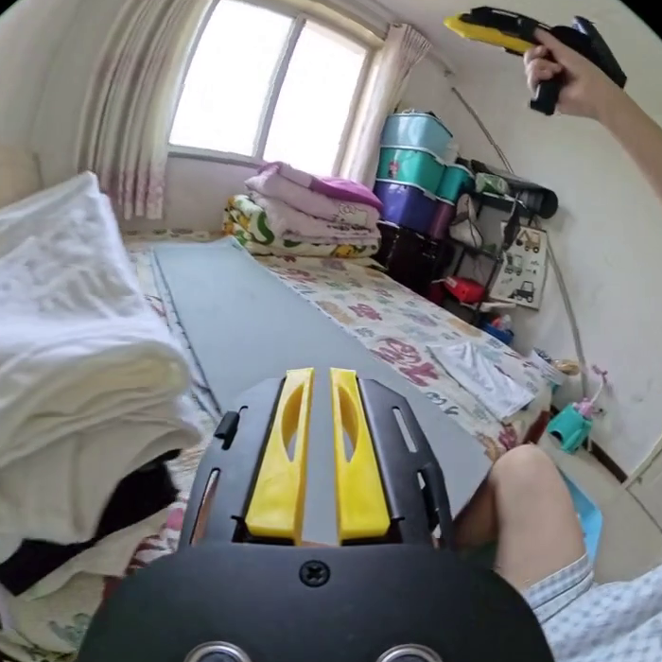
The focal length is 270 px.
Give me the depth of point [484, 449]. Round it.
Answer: 0.55 m or so.
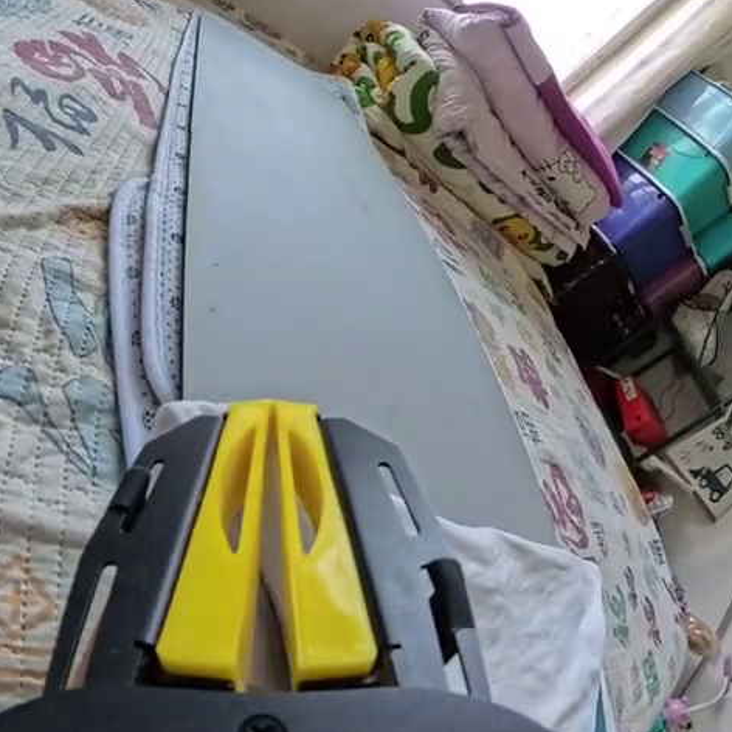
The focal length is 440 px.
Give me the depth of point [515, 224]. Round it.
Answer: 1.50 m or so.
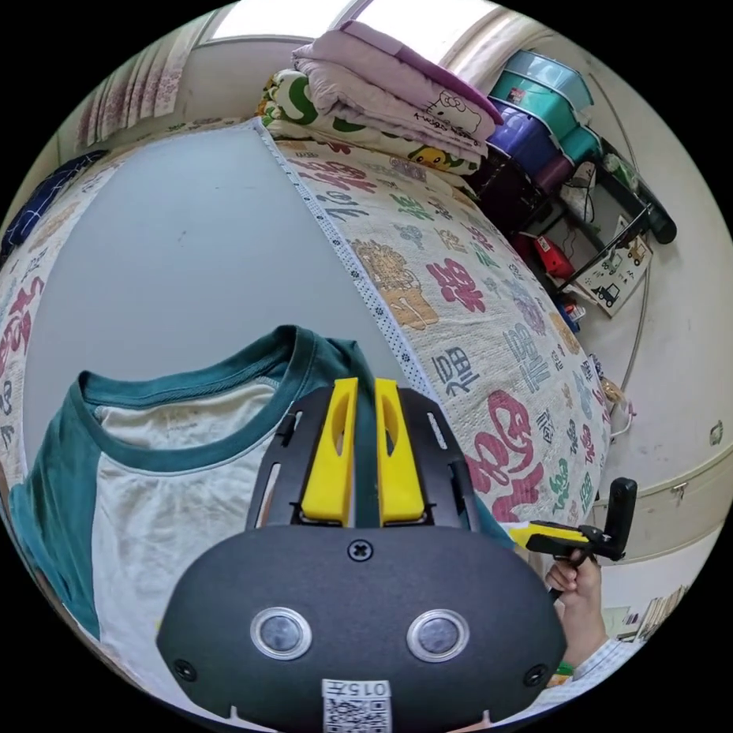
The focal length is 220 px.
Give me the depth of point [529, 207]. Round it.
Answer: 1.16 m or so.
